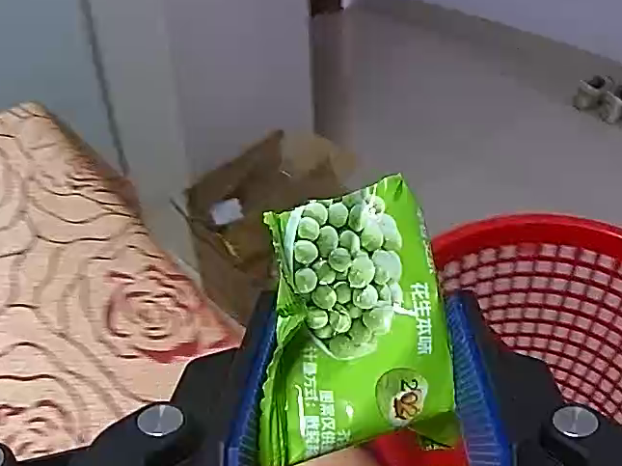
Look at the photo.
Operator: For this photo, is the green packet or the cardboard box at column 289, row 171 closer to the camera?
Robot: the green packet
Operator: Measure the width of the green packet from the image. (Unit: m)
Robot: 0.031 meters
